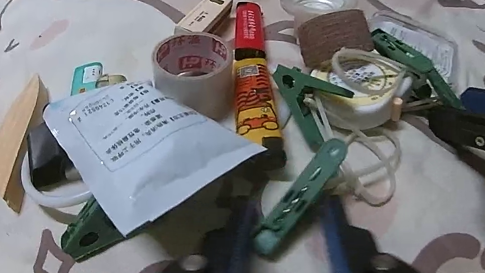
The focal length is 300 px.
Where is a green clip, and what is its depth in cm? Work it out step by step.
Pixel: (306, 189)
Opposite edges: (256, 251), (342, 140)
Size in pixels = √((342 − 256)² + (251 − 140)²) = 140 px
Physical size ≈ 5.7 cm
Distance = focal length × physical size / size in pixels = 300 × 5.7 / 140 = 12.2 cm
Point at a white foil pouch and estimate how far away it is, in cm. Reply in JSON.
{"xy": [144, 151], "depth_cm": 10.1}
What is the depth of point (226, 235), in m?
0.094
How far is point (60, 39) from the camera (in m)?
0.204
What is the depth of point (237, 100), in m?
0.154
